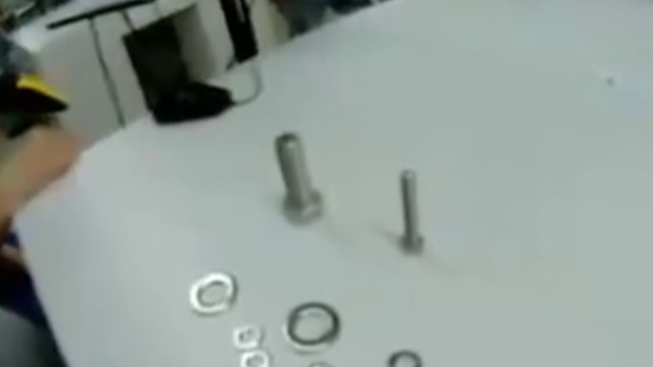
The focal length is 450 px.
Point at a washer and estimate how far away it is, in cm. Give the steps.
Location: (314, 321)
Endpoints: (284, 327), (340, 327)
Size in pixels = 340 - 284 = 56 px
True size: about 3.5 cm
Distance = focal length * true size / size in pixels = 450 * 3.5 / 56 = 28.1 cm
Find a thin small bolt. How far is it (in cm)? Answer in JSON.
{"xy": [412, 240], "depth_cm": 29.9}
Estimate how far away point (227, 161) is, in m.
0.45
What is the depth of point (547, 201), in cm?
31.1
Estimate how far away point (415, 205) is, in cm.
28.2
